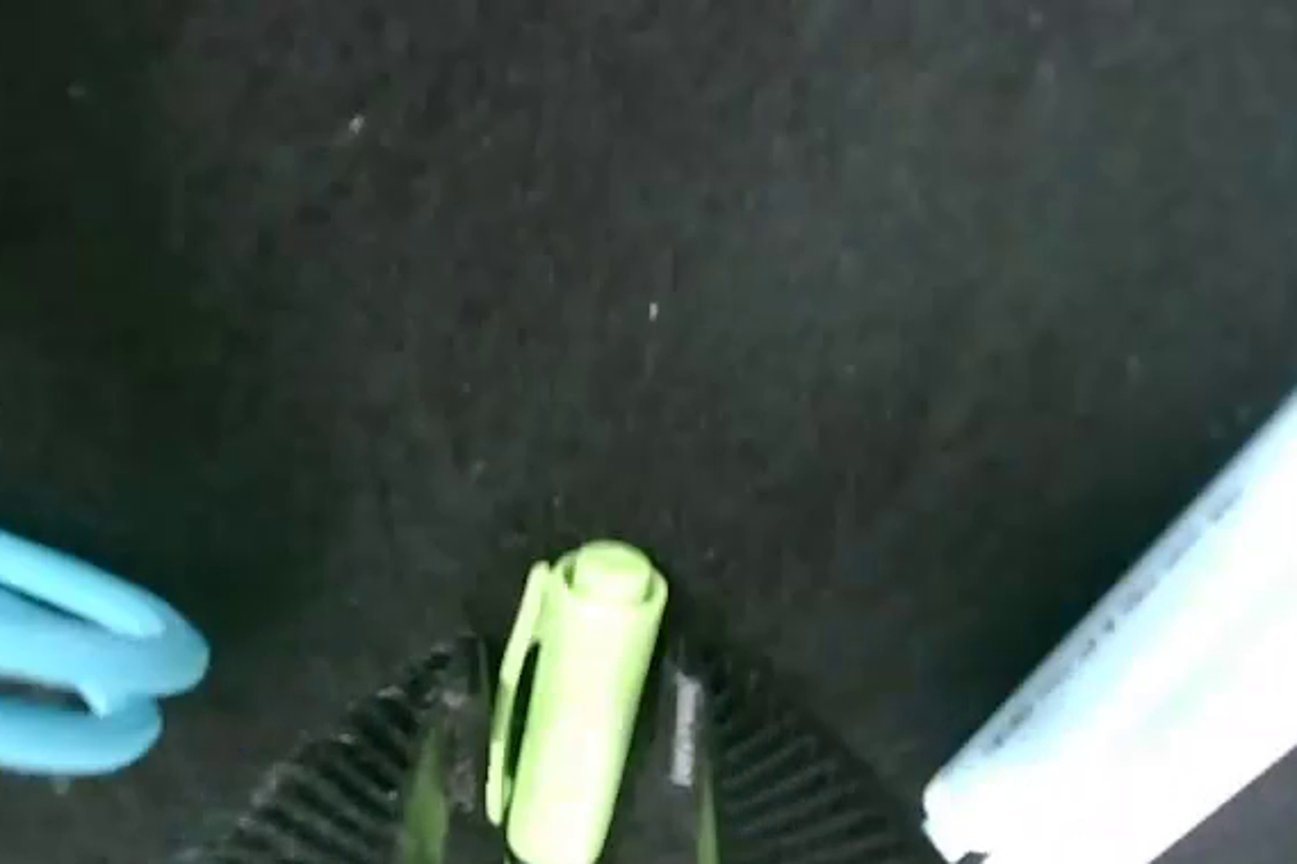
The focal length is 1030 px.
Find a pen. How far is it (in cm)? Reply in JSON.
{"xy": [589, 621], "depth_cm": 10.9}
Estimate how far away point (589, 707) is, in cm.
11.3
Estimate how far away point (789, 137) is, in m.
0.09
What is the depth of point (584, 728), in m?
0.12
